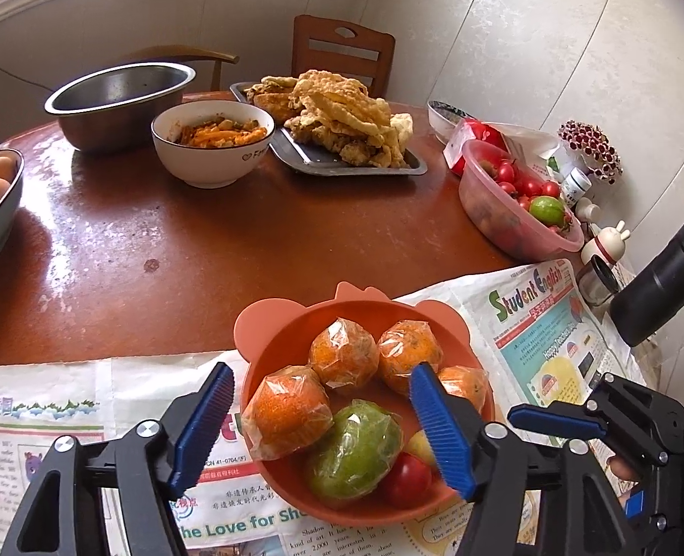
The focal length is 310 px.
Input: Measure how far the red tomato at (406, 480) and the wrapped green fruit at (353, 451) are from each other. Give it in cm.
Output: Around 3.7 cm.
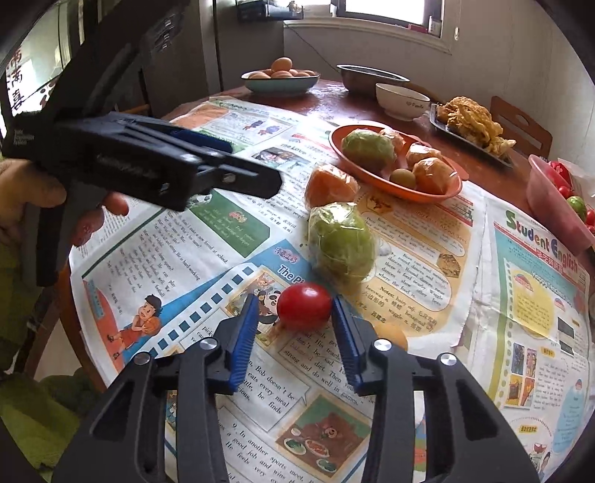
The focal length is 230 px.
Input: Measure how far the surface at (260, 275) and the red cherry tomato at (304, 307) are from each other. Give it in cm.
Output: Around 4.8 cm.
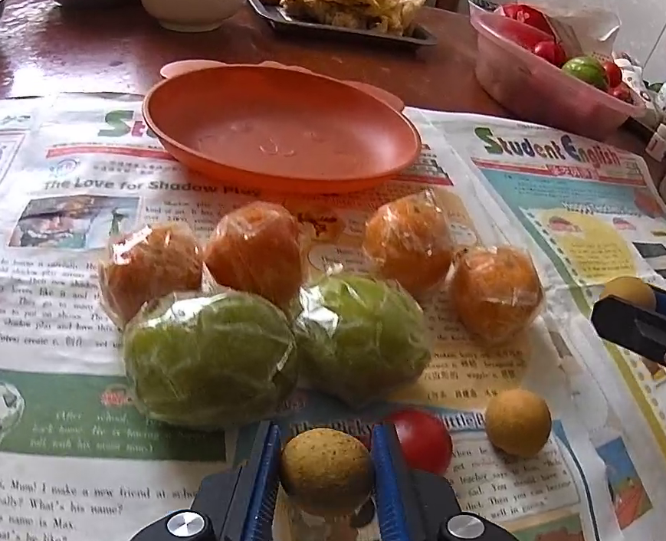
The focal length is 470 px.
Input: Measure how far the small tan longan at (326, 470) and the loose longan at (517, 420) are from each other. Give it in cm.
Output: Around 8.9 cm.
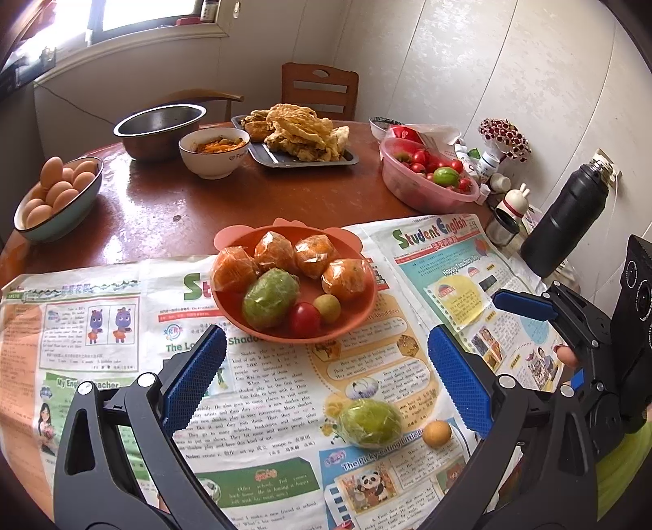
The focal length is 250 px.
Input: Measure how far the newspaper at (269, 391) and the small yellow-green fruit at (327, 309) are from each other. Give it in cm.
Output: Around 8.8 cm.
